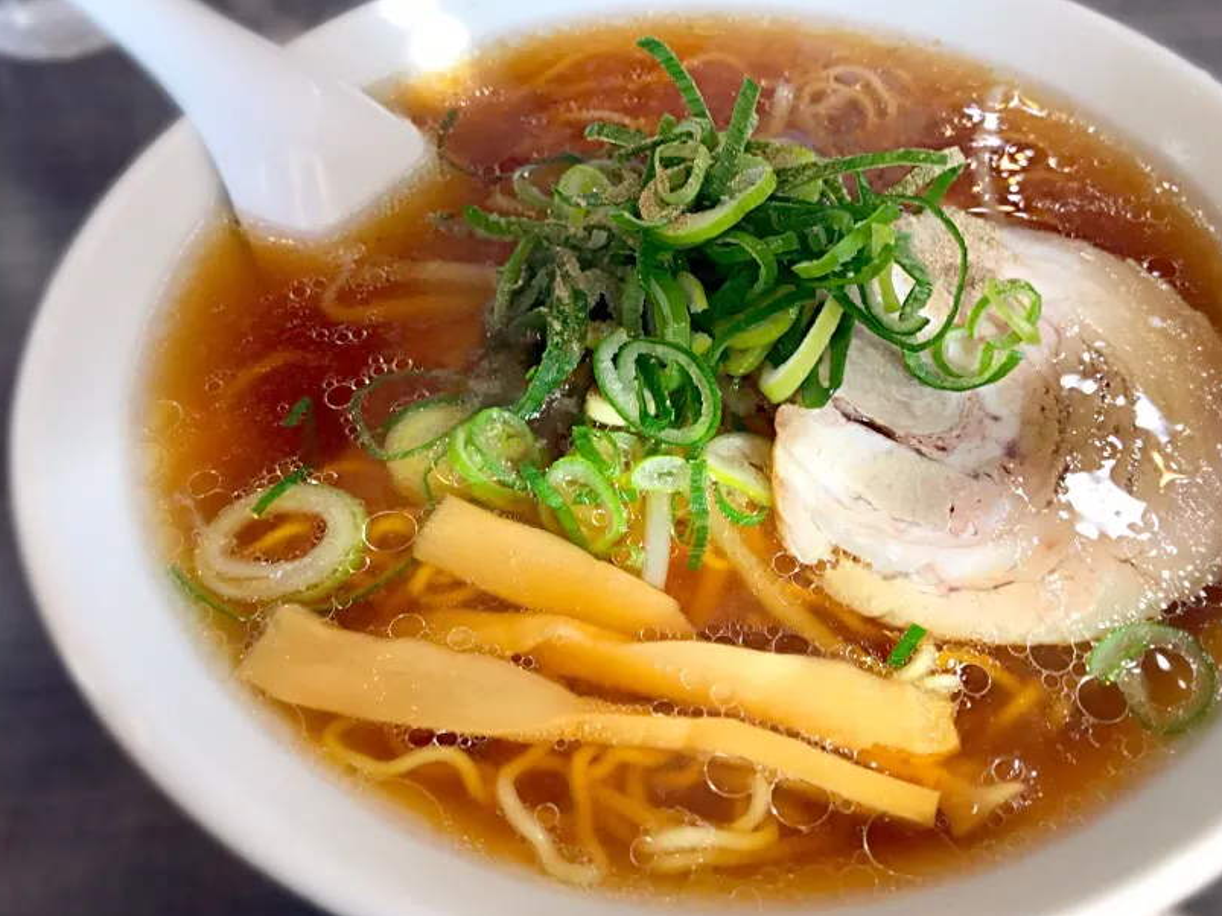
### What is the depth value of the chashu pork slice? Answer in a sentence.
Seen from the camera, the chashu pork slice lies at a depth of 218 mm.

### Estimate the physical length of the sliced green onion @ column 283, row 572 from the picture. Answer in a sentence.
The real-world length of the sliced green onion @ column 283, row 572 comes to approximately 25 mm.

